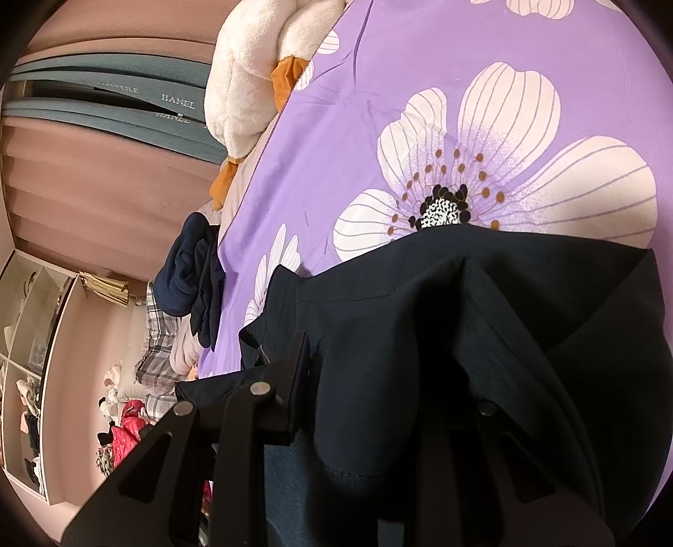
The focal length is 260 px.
Q: Tell me the distance between the camera and the purple flowered bedsheet at 420,84.
Options: 2 inches | 7 inches | 3 inches
A: 7 inches
Q: Give the depth of the surface at 315,273 relative to the camera.
Options: 5 inches | 10 inches | 2 inches | 1 inch
A: 10 inches
Q: Hey, which is nearer the camera, the surface at 304,57 or the surface at 168,129?
Options: the surface at 168,129 | the surface at 304,57
A: the surface at 304,57
Q: Find the real distance, not the image one, between the surface at 315,273 and the purple flowered bedsheet at 420,84.
Options: 8 inches | 13 inches
A: 8 inches
Q: Tell which is farther away: the surface at 369,229 or the surface at 200,73.
Options: the surface at 369,229 | the surface at 200,73
A: the surface at 200,73
Q: Figure out whether the surface at 494,327 or the surface at 302,121 is nearer the camera.
Options: the surface at 494,327 | the surface at 302,121
A: the surface at 494,327
